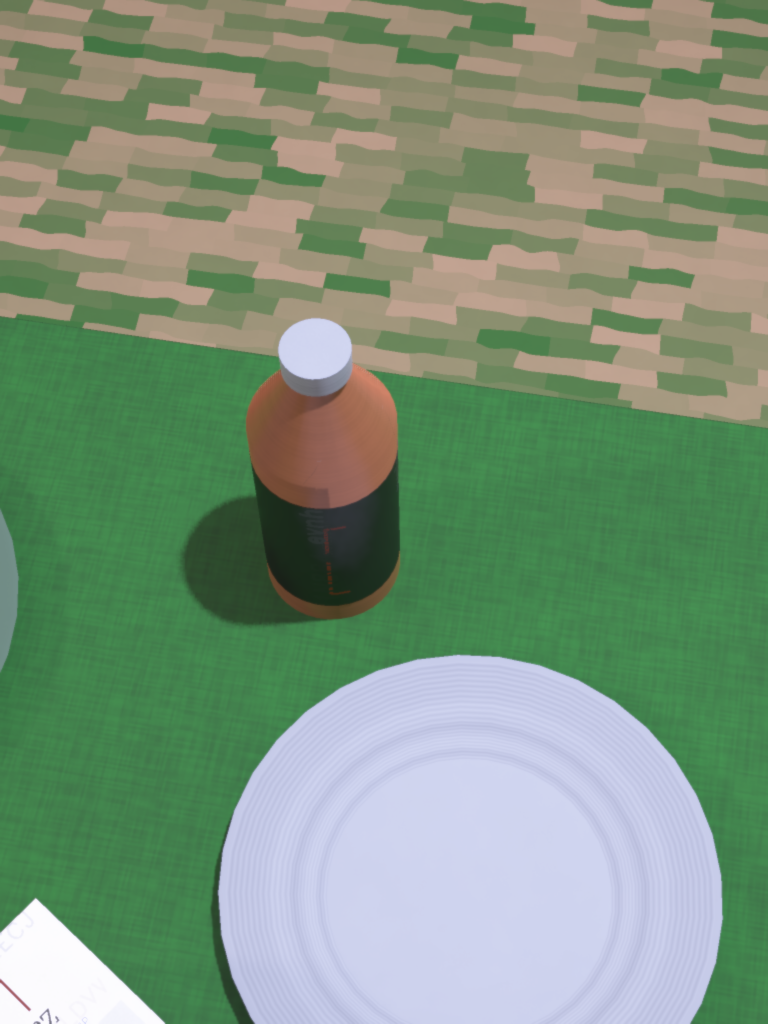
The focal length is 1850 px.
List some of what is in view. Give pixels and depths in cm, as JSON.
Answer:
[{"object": "plate", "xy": [469, 859], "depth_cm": 84.0}]

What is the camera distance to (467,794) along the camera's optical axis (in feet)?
2.806

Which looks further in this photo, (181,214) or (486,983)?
(181,214)

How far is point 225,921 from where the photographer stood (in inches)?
32.13

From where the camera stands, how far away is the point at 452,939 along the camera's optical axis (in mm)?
822

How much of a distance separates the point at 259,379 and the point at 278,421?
19.5 cm

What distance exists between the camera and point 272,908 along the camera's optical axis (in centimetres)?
82.3

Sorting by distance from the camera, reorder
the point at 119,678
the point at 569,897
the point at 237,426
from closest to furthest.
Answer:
the point at 569,897 < the point at 119,678 < the point at 237,426

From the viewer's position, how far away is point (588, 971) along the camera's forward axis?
814mm

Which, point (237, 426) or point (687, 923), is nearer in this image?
point (687, 923)

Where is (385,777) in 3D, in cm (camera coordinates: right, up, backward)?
(0.1, -12.3, -85.9)

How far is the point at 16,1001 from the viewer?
0.722 m

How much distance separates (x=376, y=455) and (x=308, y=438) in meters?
0.033

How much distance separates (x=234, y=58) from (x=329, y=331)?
64.42 inches

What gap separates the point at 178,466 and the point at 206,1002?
276 millimetres

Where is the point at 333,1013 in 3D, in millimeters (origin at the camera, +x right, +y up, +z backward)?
(-22, -218, -801)

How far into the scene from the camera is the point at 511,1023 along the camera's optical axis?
80.4 centimetres

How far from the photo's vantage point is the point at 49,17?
235.1cm
